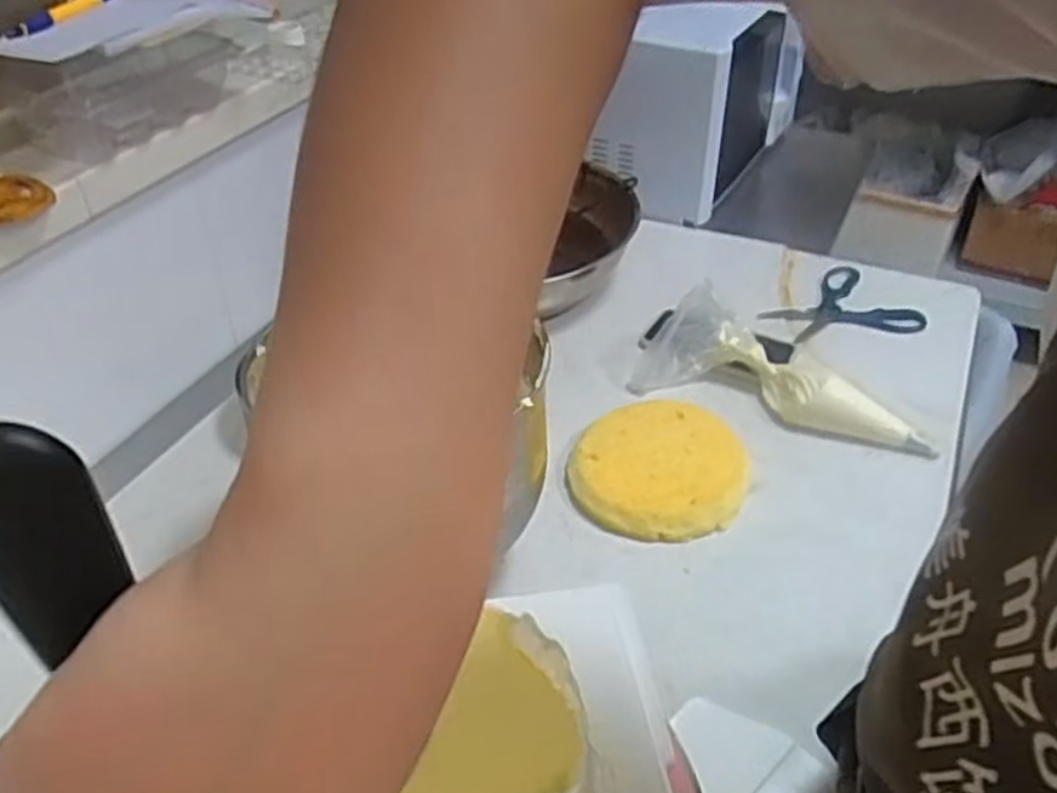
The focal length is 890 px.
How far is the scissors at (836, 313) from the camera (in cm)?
107.1
